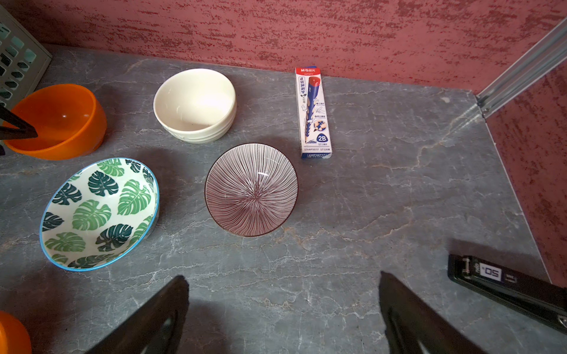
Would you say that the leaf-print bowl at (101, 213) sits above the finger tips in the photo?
yes
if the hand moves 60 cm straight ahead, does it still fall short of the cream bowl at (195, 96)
no
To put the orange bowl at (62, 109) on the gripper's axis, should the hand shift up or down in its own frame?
up
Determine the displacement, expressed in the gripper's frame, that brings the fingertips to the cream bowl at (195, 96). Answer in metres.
left: 0.141 m / up: 0.048 m / forward: 0.281 m
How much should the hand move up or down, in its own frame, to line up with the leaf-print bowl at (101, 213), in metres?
down: 0.074 m
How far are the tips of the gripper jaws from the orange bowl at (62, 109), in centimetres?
42.6 cm
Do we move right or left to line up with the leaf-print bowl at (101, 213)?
left
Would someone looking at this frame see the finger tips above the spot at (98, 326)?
yes
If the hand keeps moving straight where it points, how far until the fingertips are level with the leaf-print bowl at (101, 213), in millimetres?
150 mm
